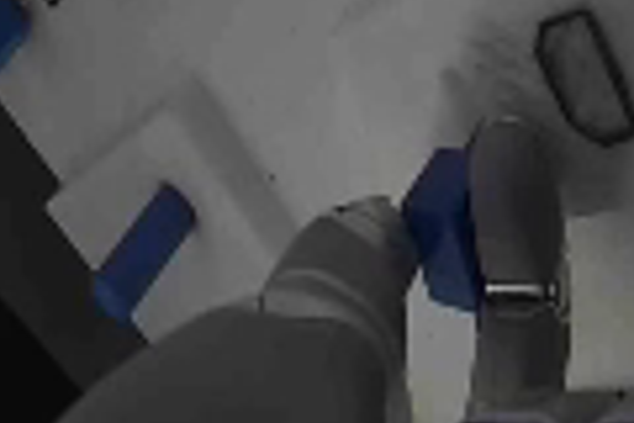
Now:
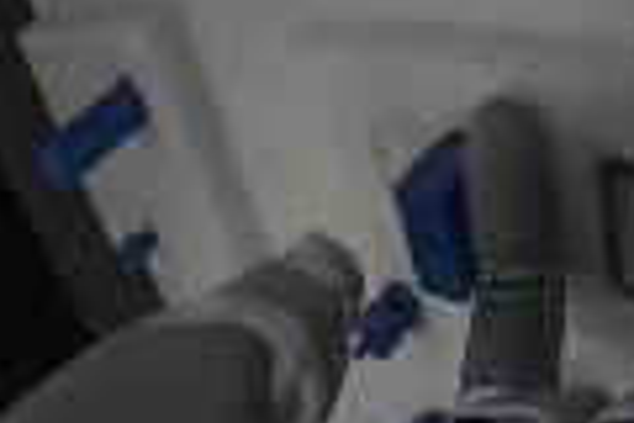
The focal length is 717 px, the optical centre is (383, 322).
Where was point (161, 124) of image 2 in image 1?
[210, 215]
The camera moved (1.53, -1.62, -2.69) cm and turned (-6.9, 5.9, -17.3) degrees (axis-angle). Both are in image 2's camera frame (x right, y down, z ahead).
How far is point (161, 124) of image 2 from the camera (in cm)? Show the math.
In image 1: (210, 215)
Lens distortion: too large to triangulate
Depth ≈ 23.8 cm
